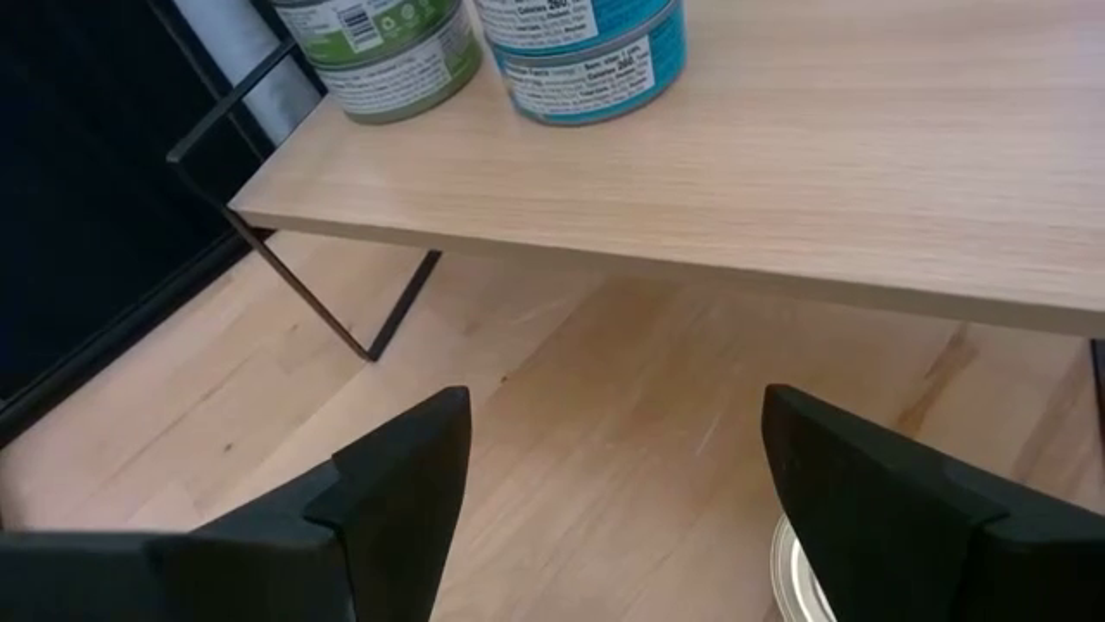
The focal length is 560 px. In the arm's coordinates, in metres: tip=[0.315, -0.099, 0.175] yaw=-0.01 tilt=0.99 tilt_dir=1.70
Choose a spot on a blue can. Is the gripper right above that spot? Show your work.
Blue can: pixel (580, 87)
Going straight down, the gripper lands at: (667, 592)
Gap right in the picture ~ -0.006 m
Gap up in the picture ~ 0.153 m
Picture right, in the arm's axes = (cos(yaw), sin(yaw)) = (cos(-0.01), sin(-0.01)) = (1.000, -0.010)
Picture up, in the arm's axes = (-sin(yaw), cos(yaw)) = (0.010, 1.000)
Move = gap right * picture right + gap up * picture up = -0.006 * (1.000, -0.010) + 0.153 * (0.010, 1.000) = (-0.004, 0.153) m
New position = tip + move = (0.315, -0.099) + (-0.004, 0.153) = (0.311, 0.054) m
Length of the move = sqrt((-0.004)**2 + 0.153**2) = 0.153 m
Lined up (within 0.02 m)? 0.153 >= 0.02, so no
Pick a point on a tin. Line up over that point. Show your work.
Tin: pixel (385, 88)
Going straight down, the gripper lands at: (667, 592)
Gap right in the picture ~ -0.102 m
Gap up in the picture ~ 0.197 m
Picture right, in the arm's axes = (cos(yaw), sin(yaw)) = (cos(-0.01), sin(-0.01)) = (1.000, -0.010)
Picture up, in the arm's axes = (-sin(yaw), cos(yaw)) = (0.010, 1.000)
Move = gap right * picture right + gap up * picture up = -0.102 * (1.000, -0.010) + 0.197 * (0.010, 1.000) = (-0.100, 0.198) m
New position = tip + move = (0.315, -0.099) + (-0.100, 0.198) = (0.215, 0.099) m
Length of the move = sqrt((-0.100)**2 + 0.198**2) = 0.222 m
Lined up before the move (within 0.02 m)? 0.222 >= 0.02, so no
